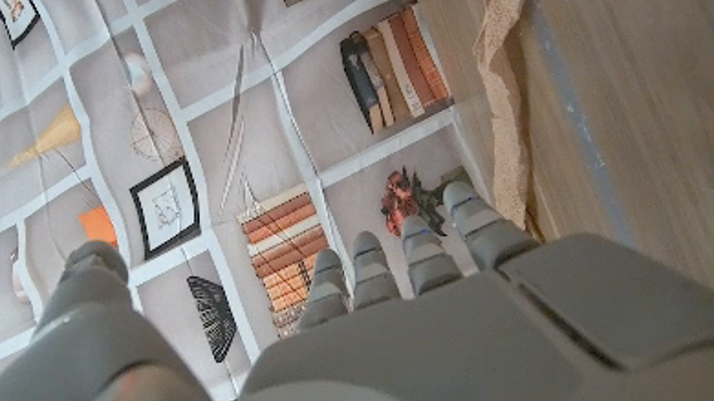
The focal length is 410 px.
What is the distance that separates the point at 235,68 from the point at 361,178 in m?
0.23

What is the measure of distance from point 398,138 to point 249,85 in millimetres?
219

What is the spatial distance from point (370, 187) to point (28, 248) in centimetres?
52.3

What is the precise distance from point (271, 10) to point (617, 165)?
0.48 meters

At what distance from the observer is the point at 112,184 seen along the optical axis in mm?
558

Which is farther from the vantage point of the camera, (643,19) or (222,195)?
(222,195)

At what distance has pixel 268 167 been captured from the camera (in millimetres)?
538

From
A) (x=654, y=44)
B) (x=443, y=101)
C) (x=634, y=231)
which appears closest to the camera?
(x=654, y=44)

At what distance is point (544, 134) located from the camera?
30.6cm

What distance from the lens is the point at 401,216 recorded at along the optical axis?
1.720 ft

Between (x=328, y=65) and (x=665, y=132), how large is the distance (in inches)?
16.07

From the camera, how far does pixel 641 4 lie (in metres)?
0.18

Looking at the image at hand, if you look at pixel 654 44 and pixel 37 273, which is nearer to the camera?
pixel 654 44

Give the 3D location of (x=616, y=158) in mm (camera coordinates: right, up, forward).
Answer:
(135, 21, 234)

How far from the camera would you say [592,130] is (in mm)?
247

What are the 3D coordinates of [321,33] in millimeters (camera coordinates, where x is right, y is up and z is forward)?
(-51, 205, 542)

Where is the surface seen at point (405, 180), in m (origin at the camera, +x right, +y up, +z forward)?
(0.058, 0.024, 0.529)

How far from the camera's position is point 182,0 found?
1.817 feet

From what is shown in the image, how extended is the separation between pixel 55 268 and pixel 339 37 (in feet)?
1.69

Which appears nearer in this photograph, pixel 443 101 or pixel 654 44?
pixel 654 44

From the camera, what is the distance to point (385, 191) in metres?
0.53

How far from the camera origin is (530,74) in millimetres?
296

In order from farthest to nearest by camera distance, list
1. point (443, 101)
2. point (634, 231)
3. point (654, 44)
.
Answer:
point (443, 101), point (634, 231), point (654, 44)
